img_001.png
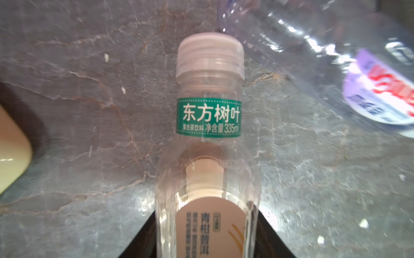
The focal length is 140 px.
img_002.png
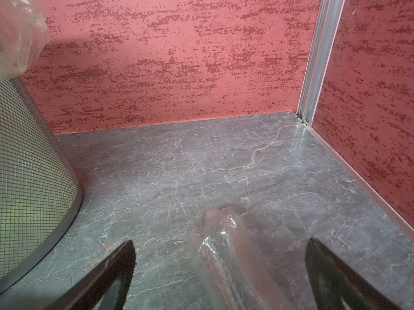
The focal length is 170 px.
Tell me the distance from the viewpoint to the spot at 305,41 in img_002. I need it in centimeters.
38.4 centimeters.

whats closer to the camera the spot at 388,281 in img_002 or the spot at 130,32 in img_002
The spot at 388,281 in img_002.

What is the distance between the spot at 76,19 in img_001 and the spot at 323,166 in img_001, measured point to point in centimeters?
25.6 centimeters.

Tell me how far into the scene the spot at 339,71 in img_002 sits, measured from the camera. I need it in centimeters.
35.0 centimeters.

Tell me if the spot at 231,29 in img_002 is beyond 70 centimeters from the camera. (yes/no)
No.

